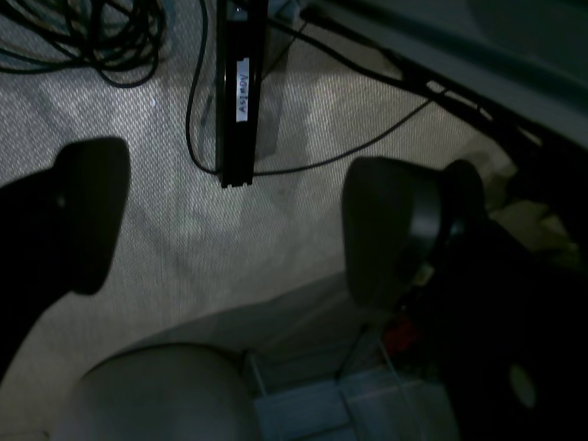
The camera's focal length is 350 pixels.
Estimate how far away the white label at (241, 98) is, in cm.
59.7
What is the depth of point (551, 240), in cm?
151.0
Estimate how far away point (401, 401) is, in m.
2.023
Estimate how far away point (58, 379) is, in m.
1.124
